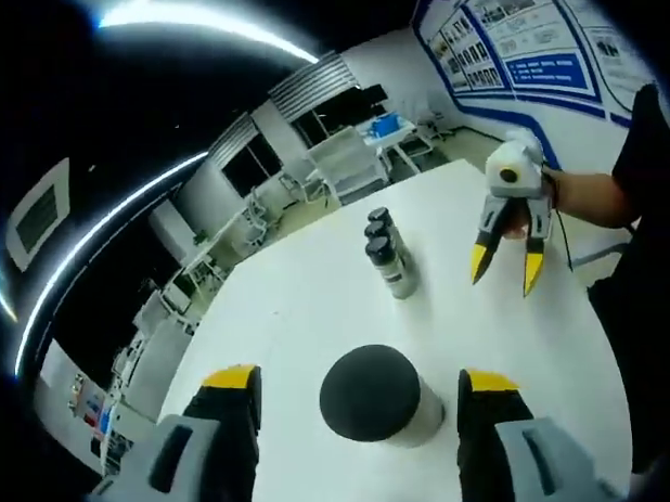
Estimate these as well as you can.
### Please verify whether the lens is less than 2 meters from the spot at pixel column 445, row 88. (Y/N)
N

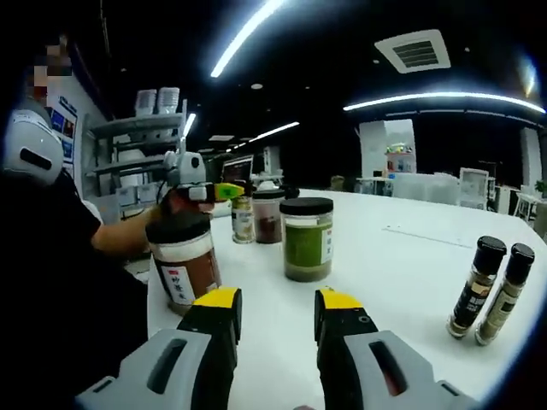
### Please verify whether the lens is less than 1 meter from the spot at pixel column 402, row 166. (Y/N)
N

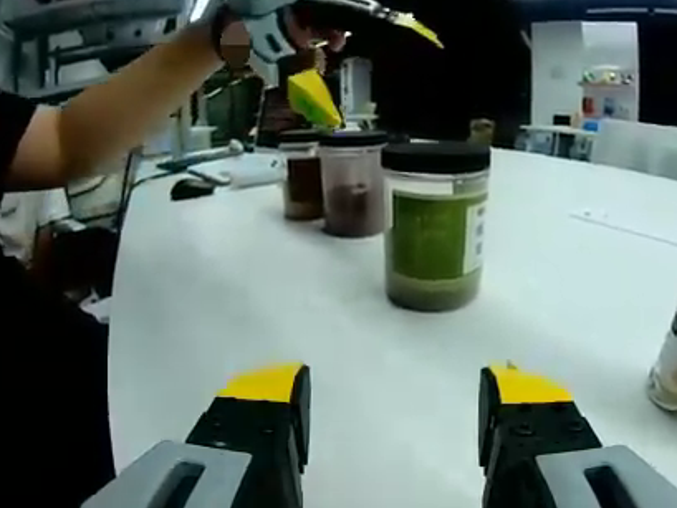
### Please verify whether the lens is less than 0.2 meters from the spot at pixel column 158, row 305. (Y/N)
N

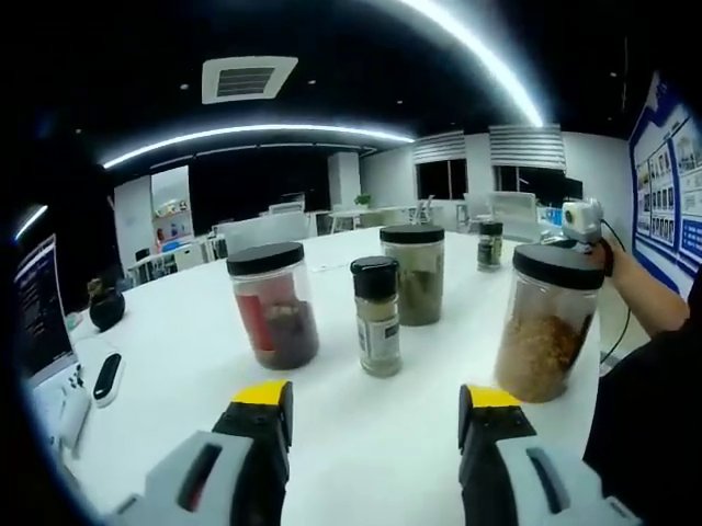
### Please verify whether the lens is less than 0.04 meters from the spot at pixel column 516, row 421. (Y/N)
N

